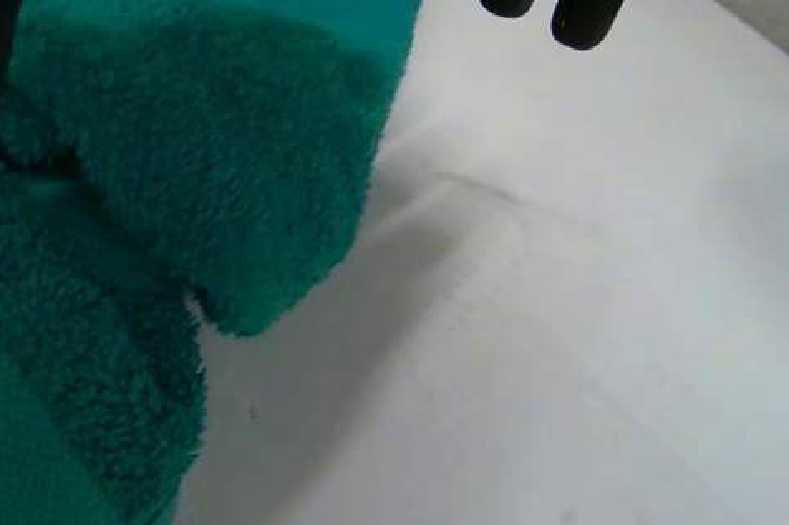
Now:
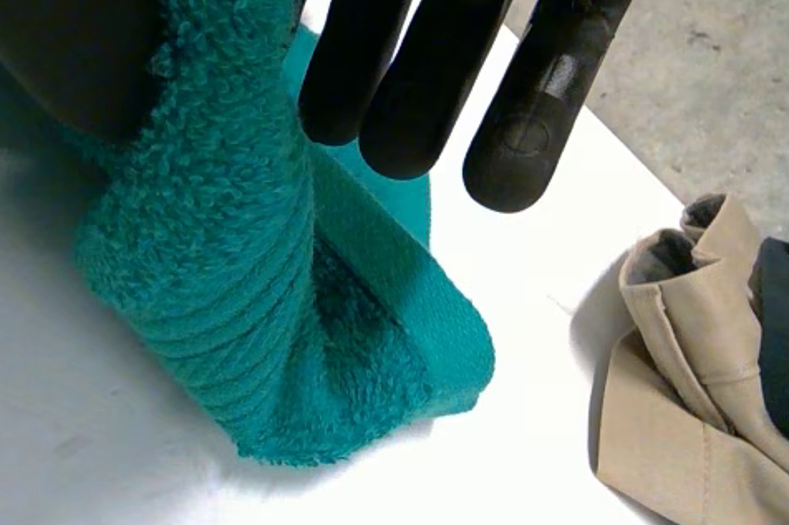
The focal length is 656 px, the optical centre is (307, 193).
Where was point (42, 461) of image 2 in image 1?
out of view
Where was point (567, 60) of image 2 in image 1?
moved
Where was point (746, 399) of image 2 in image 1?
out of view
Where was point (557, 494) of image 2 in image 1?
out of view
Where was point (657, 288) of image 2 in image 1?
out of view
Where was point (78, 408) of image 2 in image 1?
[562, 486]
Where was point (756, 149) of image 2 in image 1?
out of view
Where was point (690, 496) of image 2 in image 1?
out of view
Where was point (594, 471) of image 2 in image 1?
out of view
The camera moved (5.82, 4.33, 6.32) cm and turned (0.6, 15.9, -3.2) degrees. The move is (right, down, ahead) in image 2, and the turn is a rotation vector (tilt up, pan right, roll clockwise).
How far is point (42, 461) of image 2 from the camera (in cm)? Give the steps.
Match in image 1: out of view, so can't triangulate
Estimated depth ≈ 11.5 cm
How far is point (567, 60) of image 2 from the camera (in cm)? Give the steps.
Match in image 1: it moved, so can't triangulate
Estimated depth ≈ 11.4 cm
